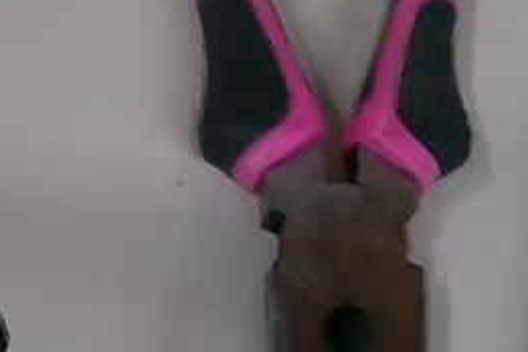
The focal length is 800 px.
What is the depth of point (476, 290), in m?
0.139
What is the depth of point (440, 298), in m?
0.139
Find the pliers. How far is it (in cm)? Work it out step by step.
Location: (340, 199)
Edges: (201, 149), (470, 137)
Apparent size = √((470 - 201)² + (149 - 137)²) = 269 px
Actual size ≈ 4.6 cm
Depth = focal length · actual size / apparent size = 800 · 4.6 / 269 = 13.7 cm
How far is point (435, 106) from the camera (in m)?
0.136
